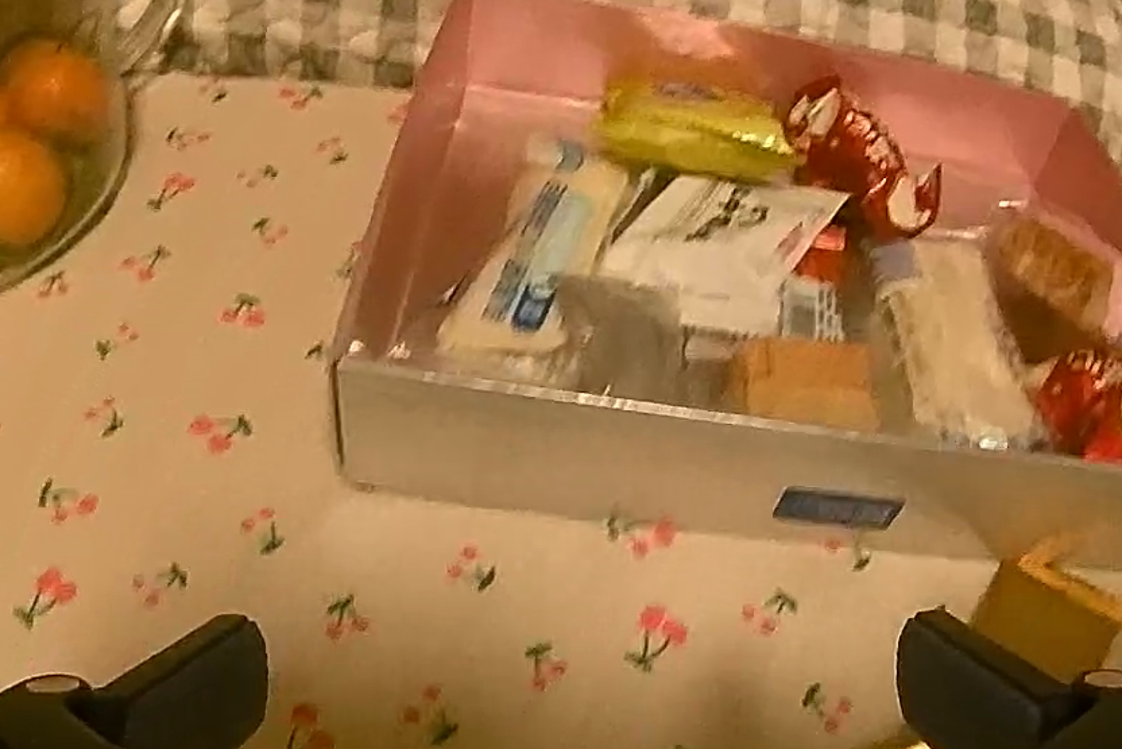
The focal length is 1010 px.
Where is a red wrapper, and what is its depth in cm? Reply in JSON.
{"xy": [840, 143], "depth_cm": 33.6}
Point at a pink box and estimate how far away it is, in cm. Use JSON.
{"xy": [518, 65], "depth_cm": 37.1}
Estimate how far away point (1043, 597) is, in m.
0.233
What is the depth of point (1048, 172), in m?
0.379
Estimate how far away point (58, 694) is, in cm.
9.0
